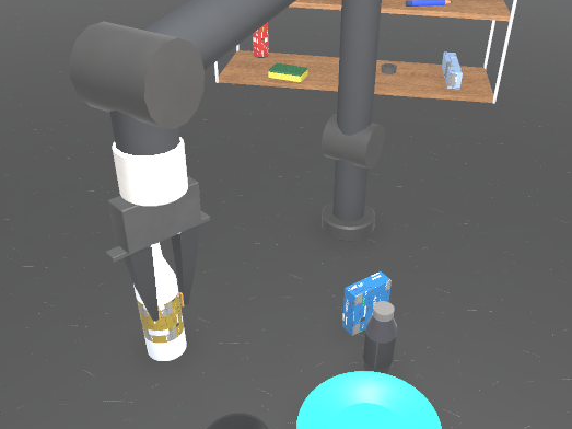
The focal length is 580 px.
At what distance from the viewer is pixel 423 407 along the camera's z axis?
31.41 inches

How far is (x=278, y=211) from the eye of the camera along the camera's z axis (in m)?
1.25

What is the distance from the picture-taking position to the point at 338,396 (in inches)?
32.60

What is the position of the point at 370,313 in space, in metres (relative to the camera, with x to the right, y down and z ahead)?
(0.139, 0.163, 0.940)

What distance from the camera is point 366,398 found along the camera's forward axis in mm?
829

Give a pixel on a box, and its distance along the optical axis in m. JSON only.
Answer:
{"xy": [363, 301], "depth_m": 0.913}

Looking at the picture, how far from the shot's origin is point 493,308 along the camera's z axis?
99.3 cm

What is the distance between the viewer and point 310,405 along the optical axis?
2.643ft

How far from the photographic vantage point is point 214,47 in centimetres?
61.2

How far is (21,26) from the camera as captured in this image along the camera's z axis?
2344 mm

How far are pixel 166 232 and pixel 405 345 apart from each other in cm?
45.9

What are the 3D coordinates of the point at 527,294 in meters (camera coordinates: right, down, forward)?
(0.439, 0.146, 1.020)

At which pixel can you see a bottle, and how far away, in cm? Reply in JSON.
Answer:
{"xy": [380, 338], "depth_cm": 83.0}
